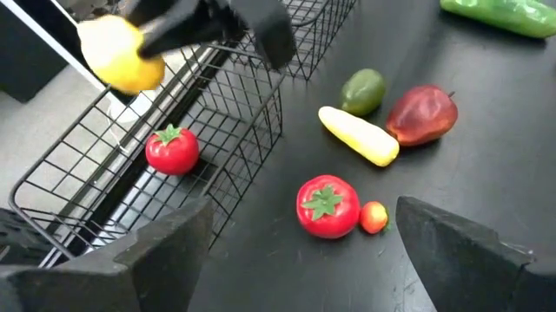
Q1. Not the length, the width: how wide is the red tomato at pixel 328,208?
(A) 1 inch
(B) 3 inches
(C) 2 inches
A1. (B)

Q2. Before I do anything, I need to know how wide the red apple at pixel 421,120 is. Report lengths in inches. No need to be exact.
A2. 3 inches

